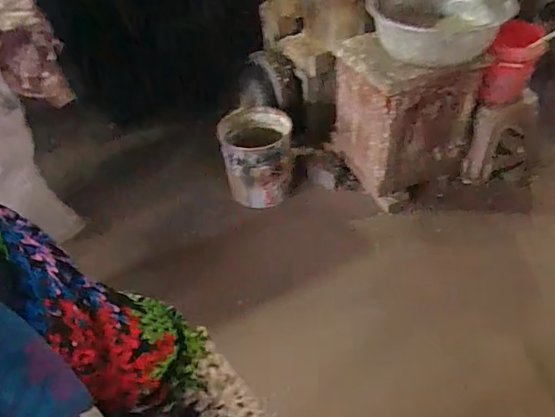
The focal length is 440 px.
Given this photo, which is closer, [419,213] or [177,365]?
[177,365]

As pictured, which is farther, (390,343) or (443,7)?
(443,7)

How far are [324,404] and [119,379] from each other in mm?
1298

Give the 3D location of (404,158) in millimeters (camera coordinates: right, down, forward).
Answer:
(478, -187, 1662)

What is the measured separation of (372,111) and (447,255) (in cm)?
59.3

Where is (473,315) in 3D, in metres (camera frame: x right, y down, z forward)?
(0.668, 0.364, 1.501)

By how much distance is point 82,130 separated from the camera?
175.3 centimetres

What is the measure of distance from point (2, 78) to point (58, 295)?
1449 mm

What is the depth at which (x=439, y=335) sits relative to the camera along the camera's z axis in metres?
1.48

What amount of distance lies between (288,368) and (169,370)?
1271mm

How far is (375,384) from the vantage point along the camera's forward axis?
1453mm

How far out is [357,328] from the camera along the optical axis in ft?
5.02

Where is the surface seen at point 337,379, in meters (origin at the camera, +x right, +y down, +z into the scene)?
(0.201, 0.577, 1.486)

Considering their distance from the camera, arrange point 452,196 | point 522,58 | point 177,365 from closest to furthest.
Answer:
point 177,365 → point 522,58 → point 452,196

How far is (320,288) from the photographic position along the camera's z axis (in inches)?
63.42

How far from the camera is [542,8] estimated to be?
2395 mm

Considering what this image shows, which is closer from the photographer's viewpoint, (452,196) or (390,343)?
(390,343)

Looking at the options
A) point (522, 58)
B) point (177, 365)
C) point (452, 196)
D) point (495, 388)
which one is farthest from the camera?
point (452, 196)

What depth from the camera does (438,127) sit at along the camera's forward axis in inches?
65.37

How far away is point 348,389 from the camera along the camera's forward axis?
1466 mm

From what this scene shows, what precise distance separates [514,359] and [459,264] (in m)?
0.35

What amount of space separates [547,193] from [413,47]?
34.74 inches

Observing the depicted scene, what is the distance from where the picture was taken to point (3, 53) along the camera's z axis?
4.244 feet
